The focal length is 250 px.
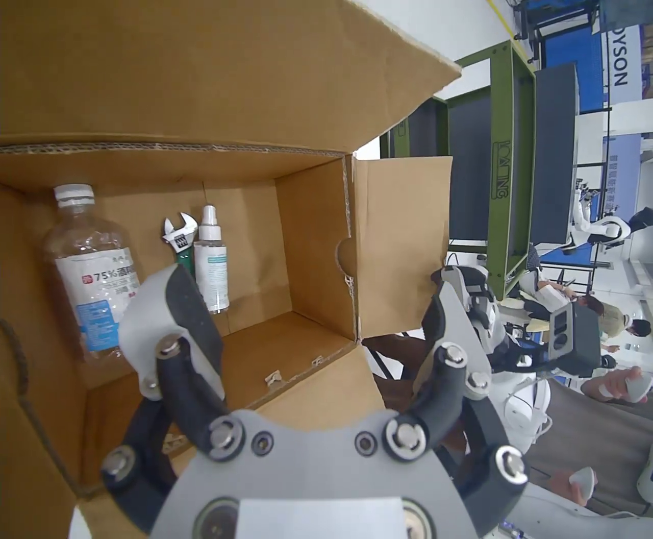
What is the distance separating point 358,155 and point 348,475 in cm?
54.8

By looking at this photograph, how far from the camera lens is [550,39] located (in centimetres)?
335.0

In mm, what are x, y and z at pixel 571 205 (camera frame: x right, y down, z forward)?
(1052, -276, 939)

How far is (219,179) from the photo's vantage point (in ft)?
1.048

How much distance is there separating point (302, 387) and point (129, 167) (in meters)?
0.260

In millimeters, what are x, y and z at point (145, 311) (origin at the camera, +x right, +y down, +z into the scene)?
(-59, 13, 81)

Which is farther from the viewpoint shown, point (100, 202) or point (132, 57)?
point (100, 202)

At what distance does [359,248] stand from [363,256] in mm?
17

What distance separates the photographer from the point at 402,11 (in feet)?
4.940

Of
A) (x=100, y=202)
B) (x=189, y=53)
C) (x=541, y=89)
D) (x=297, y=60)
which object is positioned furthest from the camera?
(x=541, y=89)

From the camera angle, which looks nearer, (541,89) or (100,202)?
(100,202)

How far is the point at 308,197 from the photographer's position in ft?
1.094

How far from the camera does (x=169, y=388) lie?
68 millimetres

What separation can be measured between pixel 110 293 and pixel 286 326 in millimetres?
223

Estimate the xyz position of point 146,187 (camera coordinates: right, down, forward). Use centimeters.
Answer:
(-20.3, -10.0, 28.1)

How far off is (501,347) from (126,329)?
376 millimetres

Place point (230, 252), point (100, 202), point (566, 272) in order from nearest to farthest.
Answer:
point (100, 202) → point (230, 252) → point (566, 272)

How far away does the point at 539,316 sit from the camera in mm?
2394

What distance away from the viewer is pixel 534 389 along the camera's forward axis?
0.325 m

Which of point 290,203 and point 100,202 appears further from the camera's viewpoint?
point 290,203

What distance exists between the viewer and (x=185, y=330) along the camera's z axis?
0.085m

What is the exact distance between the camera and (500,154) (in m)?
0.669

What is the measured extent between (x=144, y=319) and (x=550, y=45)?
20.475 ft
